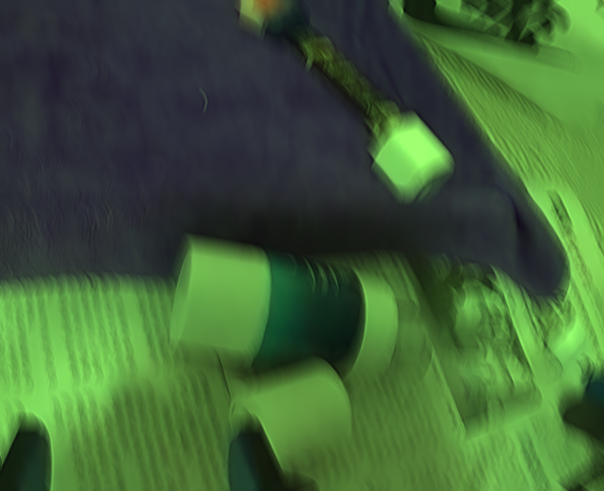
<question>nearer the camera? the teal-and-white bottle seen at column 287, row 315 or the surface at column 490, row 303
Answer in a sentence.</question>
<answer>I'd say the teal-and-white bottle seen at column 287, row 315.</answer>
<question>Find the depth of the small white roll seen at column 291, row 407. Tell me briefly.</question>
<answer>Around 6.4 inches.</answer>
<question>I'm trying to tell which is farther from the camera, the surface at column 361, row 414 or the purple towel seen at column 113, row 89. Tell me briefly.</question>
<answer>Probably the purple towel seen at column 113, row 89.</answer>
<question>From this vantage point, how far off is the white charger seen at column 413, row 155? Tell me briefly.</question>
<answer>Maybe 9.8 inches.</answer>
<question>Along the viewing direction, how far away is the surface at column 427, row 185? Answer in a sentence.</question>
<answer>It's 10.2 inches away.</answer>
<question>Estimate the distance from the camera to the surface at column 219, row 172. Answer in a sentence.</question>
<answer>It's roughly 9.0 inches from the lens.</answer>
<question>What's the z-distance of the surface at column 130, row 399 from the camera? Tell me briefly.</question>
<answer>6.5 inches from the camera.</answer>
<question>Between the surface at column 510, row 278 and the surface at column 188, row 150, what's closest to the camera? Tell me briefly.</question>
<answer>The surface at column 188, row 150.</answer>
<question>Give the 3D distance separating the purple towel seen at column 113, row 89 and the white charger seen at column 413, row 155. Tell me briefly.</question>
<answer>Straight line: 5.7 inches.</answer>
